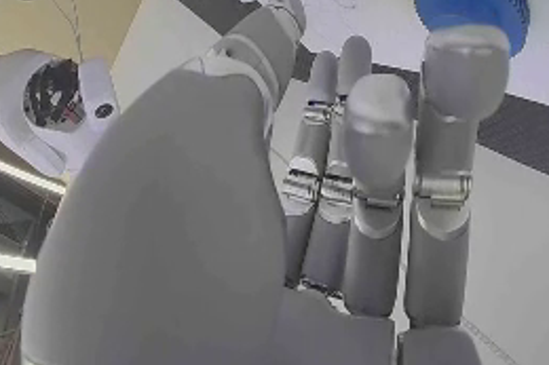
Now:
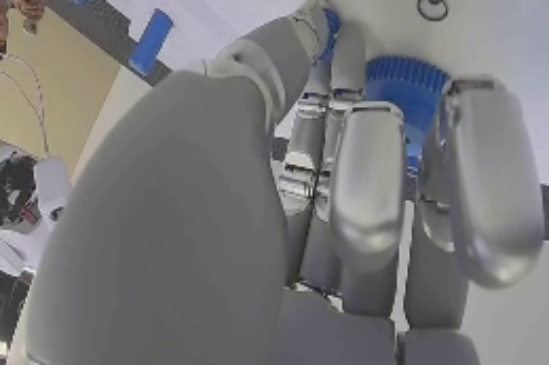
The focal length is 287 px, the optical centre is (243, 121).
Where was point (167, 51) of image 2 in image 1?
out of view
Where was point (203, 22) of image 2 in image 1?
out of view
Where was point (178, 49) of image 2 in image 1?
out of view
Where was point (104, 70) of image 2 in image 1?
out of view
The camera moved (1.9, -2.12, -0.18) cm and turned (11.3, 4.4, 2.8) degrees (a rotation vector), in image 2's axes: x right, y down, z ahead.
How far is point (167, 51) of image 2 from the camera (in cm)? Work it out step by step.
In image 1: out of view, so can't triangulate
Estimated depth ≈ 26.4 cm
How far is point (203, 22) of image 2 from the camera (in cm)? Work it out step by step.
In image 1: out of view, so can't triangulate
Estimated depth ≈ 17.8 cm
